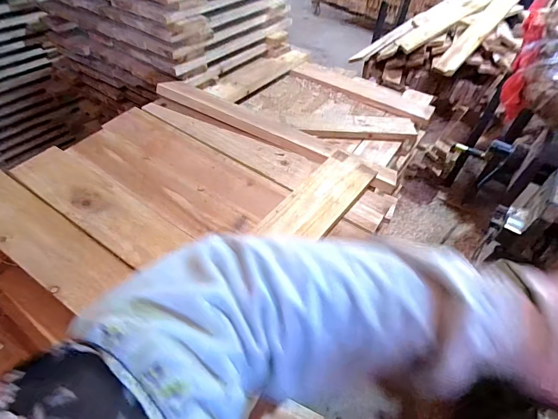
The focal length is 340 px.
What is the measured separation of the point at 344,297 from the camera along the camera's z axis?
21.2 cm

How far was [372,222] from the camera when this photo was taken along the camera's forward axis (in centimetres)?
52.0

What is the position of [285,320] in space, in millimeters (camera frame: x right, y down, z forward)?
(4, 69, 209)

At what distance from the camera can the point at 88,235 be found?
0.459 m

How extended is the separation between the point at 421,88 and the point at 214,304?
5.516 ft

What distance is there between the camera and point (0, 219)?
1.383 feet

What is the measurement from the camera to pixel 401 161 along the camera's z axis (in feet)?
3.058

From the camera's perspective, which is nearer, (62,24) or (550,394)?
(550,394)

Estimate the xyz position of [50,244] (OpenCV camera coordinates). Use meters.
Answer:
(-0.298, 0.046, 0.443)

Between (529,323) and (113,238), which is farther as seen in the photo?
(113,238)

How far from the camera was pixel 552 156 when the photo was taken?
0.811 meters

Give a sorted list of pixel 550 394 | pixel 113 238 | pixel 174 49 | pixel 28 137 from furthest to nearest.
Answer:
pixel 28 137, pixel 174 49, pixel 113 238, pixel 550 394

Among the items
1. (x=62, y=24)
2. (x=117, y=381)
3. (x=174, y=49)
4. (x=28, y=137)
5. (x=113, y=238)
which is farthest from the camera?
(x=28, y=137)

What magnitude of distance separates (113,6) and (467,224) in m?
1.707

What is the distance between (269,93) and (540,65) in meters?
0.640

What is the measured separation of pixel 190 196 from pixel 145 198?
6.6 centimetres

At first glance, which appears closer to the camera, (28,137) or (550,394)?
(550,394)

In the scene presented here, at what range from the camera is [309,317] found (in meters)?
0.212

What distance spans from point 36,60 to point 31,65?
45 millimetres

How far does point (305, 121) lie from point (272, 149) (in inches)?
10.31

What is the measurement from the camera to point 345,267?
0.219 m

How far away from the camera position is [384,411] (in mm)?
1128

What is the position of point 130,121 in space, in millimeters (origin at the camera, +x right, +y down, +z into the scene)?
(-264, -158, 607)
